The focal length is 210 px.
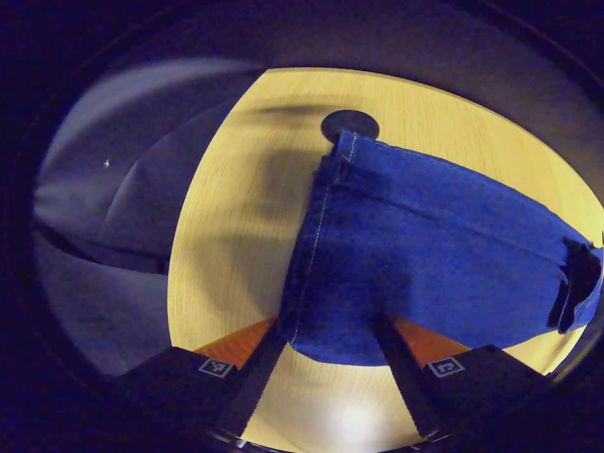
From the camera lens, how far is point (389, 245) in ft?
0.45

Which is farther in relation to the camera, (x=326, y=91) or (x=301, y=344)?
(x=326, y=91)

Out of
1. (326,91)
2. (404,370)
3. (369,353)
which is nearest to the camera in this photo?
(404,370)

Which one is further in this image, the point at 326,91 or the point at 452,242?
the point at 326,91

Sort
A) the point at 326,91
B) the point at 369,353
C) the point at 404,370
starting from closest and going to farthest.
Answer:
the point at 404,370 → the point at 369,353 → the point at 326,91

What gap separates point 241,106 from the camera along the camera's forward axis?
0.18m

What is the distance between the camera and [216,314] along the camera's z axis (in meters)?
0.15

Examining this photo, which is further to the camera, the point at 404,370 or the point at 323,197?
the point at 323,197

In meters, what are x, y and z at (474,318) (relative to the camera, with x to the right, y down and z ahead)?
(0.144, 0.091, 0.108)

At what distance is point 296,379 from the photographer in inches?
4.99

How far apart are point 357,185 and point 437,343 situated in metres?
0.14

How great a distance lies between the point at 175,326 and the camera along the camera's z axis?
0.489 ft

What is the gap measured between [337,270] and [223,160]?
14.8cm

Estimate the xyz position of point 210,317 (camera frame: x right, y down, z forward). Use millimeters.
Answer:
(-84, 88, 147)

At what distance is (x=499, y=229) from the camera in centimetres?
11.8

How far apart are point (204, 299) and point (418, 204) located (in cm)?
19.9

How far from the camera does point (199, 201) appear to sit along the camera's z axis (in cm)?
16.6

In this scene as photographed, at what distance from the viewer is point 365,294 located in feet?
0.43

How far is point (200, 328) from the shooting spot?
14.6 cm

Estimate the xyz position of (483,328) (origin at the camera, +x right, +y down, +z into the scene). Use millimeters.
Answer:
(158, 106, 101)

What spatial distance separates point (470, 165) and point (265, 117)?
0.702 feet

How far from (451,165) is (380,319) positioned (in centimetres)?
16.0

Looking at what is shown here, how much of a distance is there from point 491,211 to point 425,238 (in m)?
0.08
